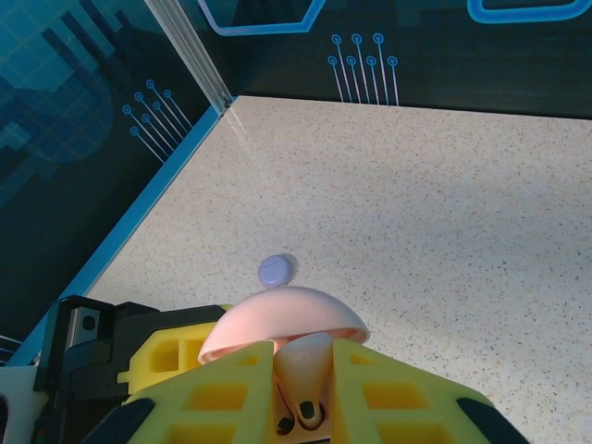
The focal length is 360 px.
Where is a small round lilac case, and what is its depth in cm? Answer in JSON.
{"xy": [276, 270], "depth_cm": 51.1}
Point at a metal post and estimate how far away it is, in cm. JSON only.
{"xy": [194, 66], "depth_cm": 78.5}
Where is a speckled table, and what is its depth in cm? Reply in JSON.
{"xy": [443, 203], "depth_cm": 50.5}
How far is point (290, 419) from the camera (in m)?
0.089
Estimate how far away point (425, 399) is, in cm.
6.4
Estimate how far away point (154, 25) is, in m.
0.704
